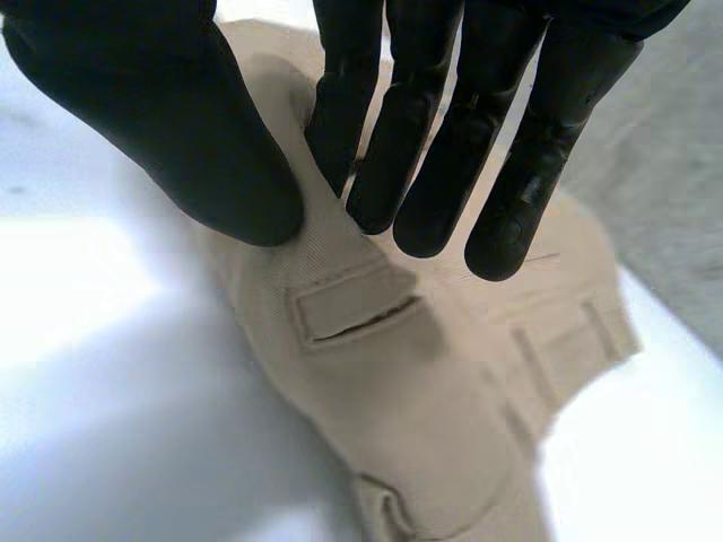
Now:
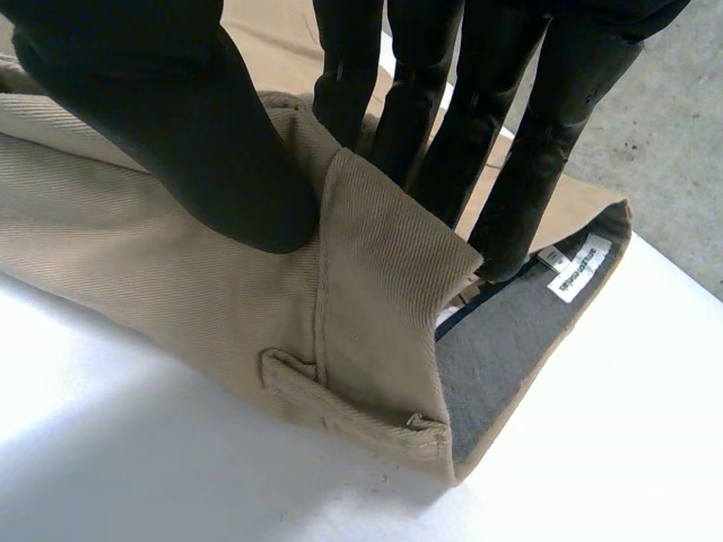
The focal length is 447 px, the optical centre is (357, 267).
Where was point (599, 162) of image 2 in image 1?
[677, 276]
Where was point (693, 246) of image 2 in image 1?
out of view
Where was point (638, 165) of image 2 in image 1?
[720, 286]
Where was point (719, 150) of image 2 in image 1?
out of view
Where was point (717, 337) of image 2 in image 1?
out of view
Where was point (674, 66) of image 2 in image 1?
out of view
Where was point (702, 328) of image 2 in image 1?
out of view
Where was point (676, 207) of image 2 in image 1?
out of view
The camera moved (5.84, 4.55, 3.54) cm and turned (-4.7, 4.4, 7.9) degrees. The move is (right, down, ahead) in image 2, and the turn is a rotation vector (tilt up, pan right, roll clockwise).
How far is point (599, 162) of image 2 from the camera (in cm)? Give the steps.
Match in image 1: (677, 276)
Lens distortion: small
Corrected for the turn = (677, 276) rotated by (4.7, -4.4, -7.9) degrees = (625, 200)
Disparity in y = 200 - 162 = 38 px
Pixels from centre = 200 - 267 = -67 px
Depth = (focal length * move down - pixels from centre * move ahead) / disparity = (447 * 4.55 - (-67) * 3.54) / 38 = (2033.85 - (-237.18)) / 38 = 2271.03 / 38 = 59.8 cm
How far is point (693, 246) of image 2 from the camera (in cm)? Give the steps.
Match in image 1: out of view, so can't triangulate
Estimated depth: about 54.8 cm
